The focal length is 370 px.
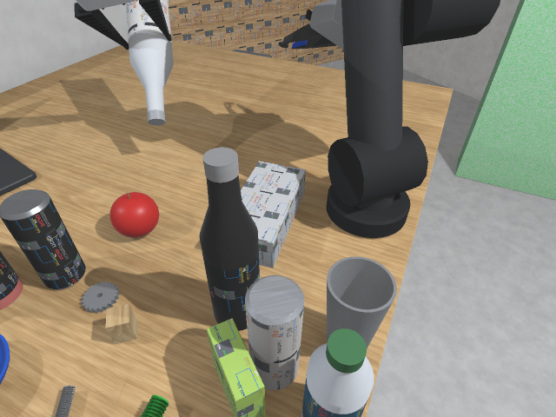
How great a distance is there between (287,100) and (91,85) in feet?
1.759

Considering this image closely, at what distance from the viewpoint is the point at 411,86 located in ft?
3.313

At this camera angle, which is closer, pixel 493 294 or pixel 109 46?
pixel 109 46

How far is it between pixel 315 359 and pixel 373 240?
29.2 cm

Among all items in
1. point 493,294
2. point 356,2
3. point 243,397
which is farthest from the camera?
point 493,294

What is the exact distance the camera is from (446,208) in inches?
75.50

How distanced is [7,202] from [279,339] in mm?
346

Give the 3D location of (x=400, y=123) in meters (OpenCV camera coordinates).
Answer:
(0.170, -0.117, 0.507)

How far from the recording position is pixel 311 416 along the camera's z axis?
0.330 m

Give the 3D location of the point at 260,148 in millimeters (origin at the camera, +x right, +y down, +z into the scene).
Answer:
(-37, -125, 763)

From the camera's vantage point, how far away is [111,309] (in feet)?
1.400

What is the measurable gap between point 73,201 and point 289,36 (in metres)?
0.493

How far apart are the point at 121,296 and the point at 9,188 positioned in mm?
344

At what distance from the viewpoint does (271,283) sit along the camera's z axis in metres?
0.335

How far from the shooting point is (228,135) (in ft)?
2.624

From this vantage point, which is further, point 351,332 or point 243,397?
point 243,397

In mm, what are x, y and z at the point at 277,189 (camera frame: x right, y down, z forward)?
(-1, -29, 573)

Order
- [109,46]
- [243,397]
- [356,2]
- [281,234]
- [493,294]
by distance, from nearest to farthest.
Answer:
1. [243,397]
2. [356,2]
3. [281,234]
4. [109,46]
5. [493,294]

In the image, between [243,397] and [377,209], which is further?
[377,209]

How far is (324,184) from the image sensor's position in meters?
0.670

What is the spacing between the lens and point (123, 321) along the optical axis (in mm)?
415

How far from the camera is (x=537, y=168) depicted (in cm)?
191.5

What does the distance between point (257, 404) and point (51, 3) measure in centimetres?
117.1
